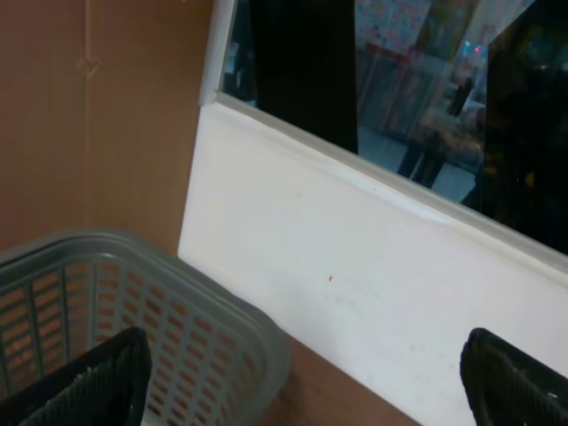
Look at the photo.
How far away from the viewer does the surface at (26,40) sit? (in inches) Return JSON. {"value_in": 17.1}
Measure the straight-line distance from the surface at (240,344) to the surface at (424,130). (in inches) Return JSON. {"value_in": 15.5}
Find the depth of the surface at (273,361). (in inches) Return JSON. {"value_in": 14.5}
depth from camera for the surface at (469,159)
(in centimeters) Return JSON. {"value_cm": 53.5}
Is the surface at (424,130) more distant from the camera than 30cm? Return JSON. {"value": true}
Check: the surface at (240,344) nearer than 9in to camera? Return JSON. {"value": false}
